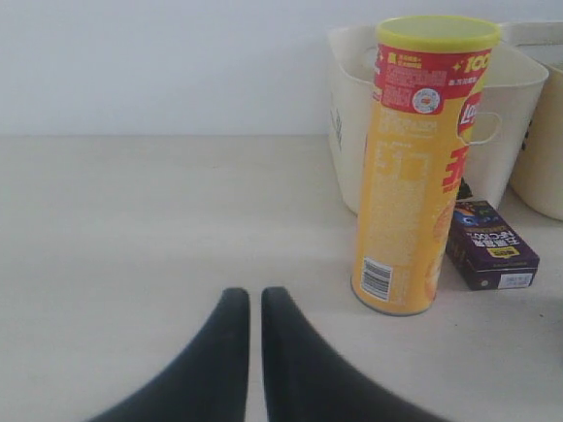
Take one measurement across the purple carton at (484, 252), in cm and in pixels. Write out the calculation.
Actual span ≈ 5.6 cm
Edges: (461, 274), (510, 228)
Span in the image = √((510 - 461)² + (274 - 228)²) = 67 px
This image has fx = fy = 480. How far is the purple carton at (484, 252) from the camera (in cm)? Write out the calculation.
Distance from the camera = focal length · actual span / span in the image = 480 · 5.6 / 67 = 40.1 cm
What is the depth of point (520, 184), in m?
0.491
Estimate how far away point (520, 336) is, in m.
0.347
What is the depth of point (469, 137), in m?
0.305
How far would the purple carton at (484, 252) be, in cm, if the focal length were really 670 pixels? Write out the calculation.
Distance from the camera = focal length · actual span / span in the image = 670 · 5.6 / 67 = 56.0 cm
